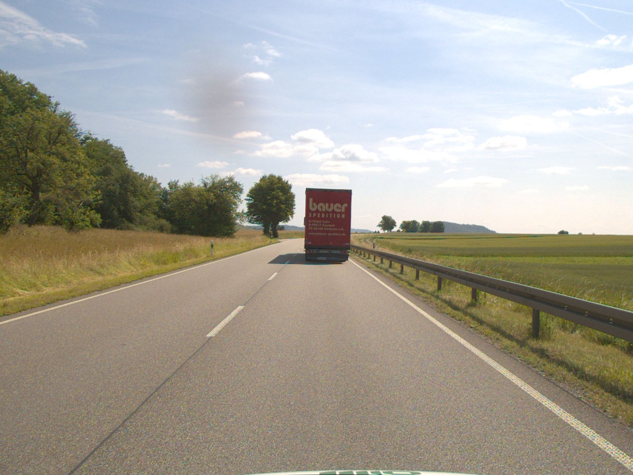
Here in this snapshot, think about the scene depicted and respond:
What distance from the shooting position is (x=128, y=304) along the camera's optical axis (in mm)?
13841

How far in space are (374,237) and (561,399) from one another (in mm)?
32108

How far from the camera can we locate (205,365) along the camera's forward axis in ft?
24.4

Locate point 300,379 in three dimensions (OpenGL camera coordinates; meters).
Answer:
(-0.17, -1.44, -6.84)

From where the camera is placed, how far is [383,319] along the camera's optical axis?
11.7 m

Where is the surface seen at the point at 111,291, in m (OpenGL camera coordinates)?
(-5.43, -1.36, -17.15)

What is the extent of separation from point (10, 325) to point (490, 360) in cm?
784

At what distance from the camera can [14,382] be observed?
668 cm

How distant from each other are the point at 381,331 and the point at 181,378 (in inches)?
167

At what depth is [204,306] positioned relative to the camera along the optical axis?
13578 millimetres

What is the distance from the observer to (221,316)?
11813 millimetres

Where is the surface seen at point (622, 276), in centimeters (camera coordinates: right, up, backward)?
(2291, -276, -4713)

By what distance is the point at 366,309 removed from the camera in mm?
13214

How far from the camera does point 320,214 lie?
3456 centimetres

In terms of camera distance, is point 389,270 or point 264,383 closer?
point 264,383

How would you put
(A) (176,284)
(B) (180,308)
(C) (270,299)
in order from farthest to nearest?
(A) (176,284) > (C) (270,299) > (B) (180,308)

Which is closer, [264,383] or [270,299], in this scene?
[264,383]

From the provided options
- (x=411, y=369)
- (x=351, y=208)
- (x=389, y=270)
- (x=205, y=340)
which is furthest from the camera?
(x=351, y=208)

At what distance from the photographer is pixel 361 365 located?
7.55 metres

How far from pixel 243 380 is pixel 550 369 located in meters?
3.53

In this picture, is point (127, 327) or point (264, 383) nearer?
point (264, 383)

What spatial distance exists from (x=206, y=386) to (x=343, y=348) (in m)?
2.67

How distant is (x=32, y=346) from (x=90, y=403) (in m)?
3.40
